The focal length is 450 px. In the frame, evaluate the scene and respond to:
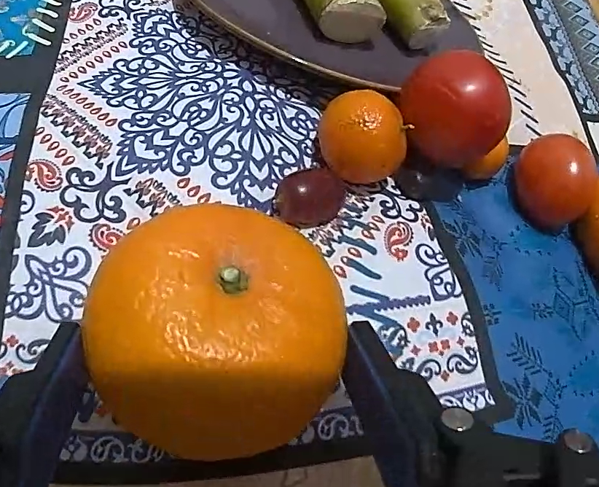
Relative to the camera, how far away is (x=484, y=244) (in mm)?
192

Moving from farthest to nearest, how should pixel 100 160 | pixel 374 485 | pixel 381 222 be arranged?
1. pixel 381 222
2. pixel 100 160
3. pixel 374 485

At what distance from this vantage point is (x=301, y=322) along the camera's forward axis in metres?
0.097

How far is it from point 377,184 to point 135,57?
0.125m

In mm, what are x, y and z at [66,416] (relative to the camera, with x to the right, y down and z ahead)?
(-49, 39, 83)

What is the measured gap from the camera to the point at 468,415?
0.082 metres

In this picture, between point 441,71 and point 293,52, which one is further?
point 293,52

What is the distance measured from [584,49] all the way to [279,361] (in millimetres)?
366

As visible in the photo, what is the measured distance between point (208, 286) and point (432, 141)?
117mm

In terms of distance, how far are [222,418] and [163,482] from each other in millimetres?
37

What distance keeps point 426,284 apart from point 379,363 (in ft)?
0.247

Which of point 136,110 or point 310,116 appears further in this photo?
point 310,116

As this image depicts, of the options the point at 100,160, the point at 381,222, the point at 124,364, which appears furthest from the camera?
the point at 381,222

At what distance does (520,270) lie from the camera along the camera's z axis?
0.192m

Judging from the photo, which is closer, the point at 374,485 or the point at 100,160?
the point at 374,485

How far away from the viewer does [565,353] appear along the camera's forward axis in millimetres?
173

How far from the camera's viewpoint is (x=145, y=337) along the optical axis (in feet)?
0.282

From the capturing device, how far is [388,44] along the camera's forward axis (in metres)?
0.235

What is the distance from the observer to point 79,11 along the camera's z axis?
0.623ft

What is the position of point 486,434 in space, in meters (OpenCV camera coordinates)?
(0.038, 0.037, 0.077)

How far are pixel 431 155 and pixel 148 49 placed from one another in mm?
138

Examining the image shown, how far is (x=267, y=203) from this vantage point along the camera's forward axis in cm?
16.4

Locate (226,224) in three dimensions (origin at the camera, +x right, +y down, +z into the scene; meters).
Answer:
(-0.017, -0.004, 0.103)
